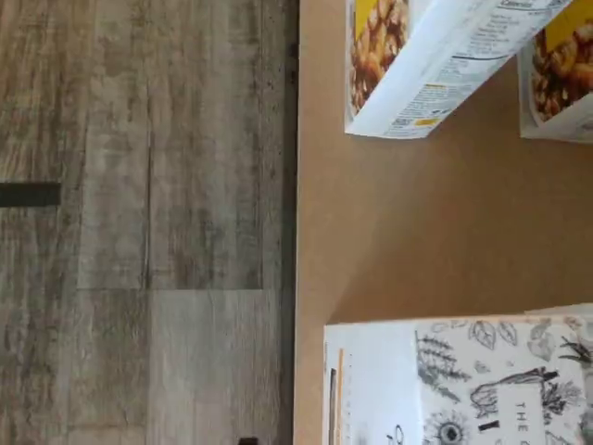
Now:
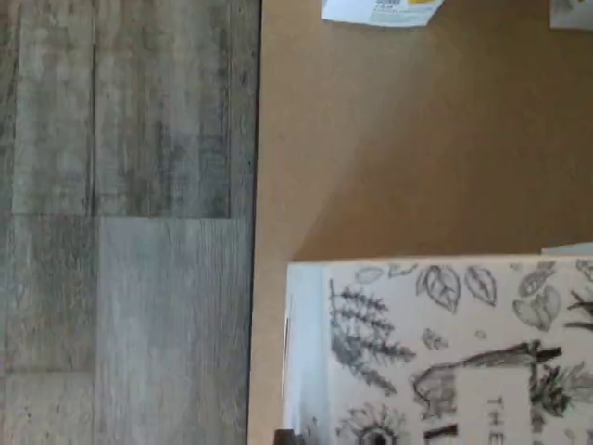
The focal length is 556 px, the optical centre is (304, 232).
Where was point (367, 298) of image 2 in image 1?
[439, 342]
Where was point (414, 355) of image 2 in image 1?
[470, 377]
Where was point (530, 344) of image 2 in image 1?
[539, 369]
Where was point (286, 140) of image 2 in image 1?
[319, 226]
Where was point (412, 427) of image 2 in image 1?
[471, 423]
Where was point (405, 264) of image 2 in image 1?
[461, 320]
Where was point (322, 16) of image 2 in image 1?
[346, 131]
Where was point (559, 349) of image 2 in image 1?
[556, 371]
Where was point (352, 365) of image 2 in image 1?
[432, 384]
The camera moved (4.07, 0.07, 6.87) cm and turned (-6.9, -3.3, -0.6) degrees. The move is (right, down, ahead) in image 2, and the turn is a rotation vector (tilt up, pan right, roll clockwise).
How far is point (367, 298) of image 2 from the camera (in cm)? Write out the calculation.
Match in image 1: (439, 342)
Lens distortion: small
Without the rotation = (439, 342) rotated by (6.9, 3.3, 0.6) degrees = (470, 276)
Shift in x = 470 - 367 = 103 px
Pixels from centre = 470 - 304 = 166 px
Depth = (focal length * move right - pixels from centre * move ahead) / shift = (556 * 4.07 - 166 * 6.87) / 103 = (2262.92 - 1140.42) / 103 = 1122.5 / 103 = 10.9 cm
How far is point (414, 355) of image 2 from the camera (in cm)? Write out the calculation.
Match in image 1: (470, 377)
Lens distortion: small
Without the rotation = (470, 377) rotated by (6.9, 3.3, 0.6) degrees = (500, 311)
Shift in x = 500 - 414 = 86 px
Pixels from centre = 500 - 304 = 196 px
Depth = (focal length * move right - pixels from centre * move ahead) / shift = (556 * 4.07 - 196 * 6.87) / 86 = (2262.92 - 1346.52) / 86 = 916.4 / 86 = 10.7 cm
